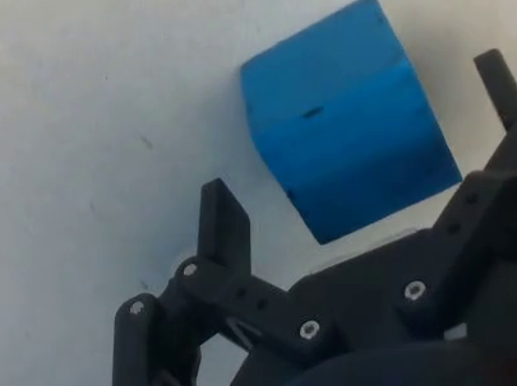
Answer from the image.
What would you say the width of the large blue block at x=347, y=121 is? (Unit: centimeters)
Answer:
about 4.9 cm
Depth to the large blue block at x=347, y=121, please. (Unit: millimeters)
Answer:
about 221 mm
